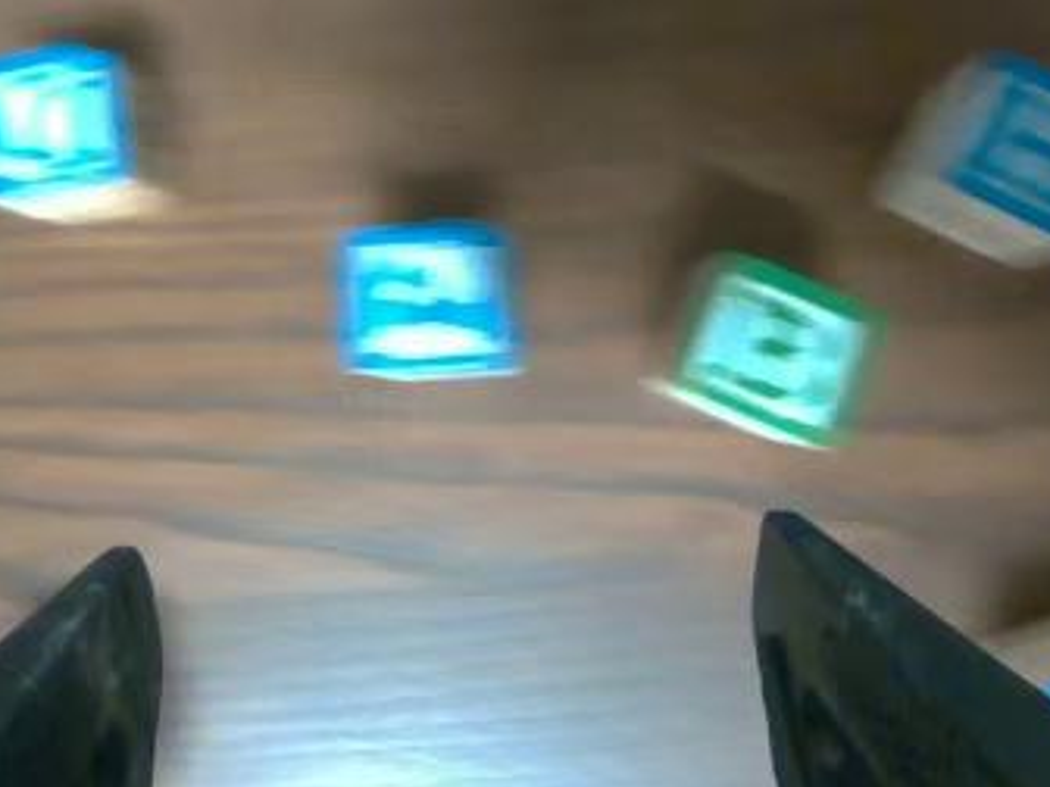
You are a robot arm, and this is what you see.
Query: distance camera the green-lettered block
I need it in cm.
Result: Around 19.9 cm
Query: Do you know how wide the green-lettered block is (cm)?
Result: Around 3.4 cm
